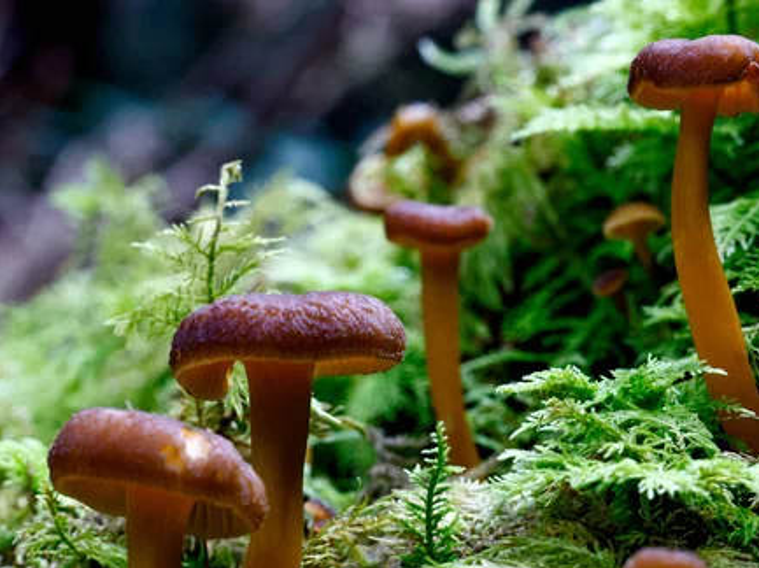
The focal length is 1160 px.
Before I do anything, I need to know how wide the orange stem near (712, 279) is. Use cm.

0.6 cm

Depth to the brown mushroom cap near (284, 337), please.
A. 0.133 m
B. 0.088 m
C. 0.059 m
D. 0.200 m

A.

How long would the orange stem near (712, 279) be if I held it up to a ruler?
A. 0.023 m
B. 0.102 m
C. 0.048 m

C.

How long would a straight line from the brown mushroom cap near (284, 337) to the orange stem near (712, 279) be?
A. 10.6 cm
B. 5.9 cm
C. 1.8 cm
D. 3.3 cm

B.

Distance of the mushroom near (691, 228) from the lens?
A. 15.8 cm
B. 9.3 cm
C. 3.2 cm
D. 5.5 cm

A.

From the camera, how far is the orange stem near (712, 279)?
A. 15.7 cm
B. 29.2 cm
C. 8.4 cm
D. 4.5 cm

A.

